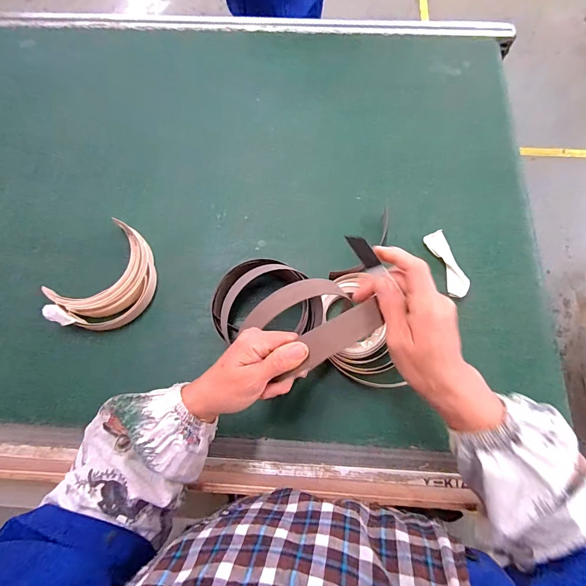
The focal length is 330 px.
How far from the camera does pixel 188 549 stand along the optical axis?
10.00 inches

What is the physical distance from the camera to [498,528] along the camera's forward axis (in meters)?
0.26

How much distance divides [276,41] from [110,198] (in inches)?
18.33

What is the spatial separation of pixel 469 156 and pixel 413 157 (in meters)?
0.10

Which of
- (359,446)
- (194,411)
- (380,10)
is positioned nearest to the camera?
(194,411)

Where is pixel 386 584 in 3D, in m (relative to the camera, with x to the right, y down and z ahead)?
(0.059, 0.182, 0.209)

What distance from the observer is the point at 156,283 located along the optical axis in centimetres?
52.9

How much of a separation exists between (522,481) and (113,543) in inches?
13.49

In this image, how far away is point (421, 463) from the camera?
0.43m

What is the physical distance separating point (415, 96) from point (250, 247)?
453 millimetres

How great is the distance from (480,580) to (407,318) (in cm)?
18.5

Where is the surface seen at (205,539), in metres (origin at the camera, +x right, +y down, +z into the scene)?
(-0.066, 0.186, 0.256)

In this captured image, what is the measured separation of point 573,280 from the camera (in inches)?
57.14

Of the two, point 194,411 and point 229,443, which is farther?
point 229,443

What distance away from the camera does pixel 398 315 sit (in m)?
0.28

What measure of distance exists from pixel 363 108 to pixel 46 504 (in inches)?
29.46

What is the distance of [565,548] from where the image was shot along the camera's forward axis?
0.25m

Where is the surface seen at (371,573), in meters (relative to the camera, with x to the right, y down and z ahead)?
(0.051, 0.181, 0.216)

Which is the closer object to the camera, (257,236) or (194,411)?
(194,411)

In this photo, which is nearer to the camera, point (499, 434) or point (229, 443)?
point (499, 434)

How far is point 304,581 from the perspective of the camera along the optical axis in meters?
0.21

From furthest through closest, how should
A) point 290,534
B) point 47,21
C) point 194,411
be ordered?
point 47,21, point 194,411, point 290,534

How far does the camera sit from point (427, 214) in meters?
0.54
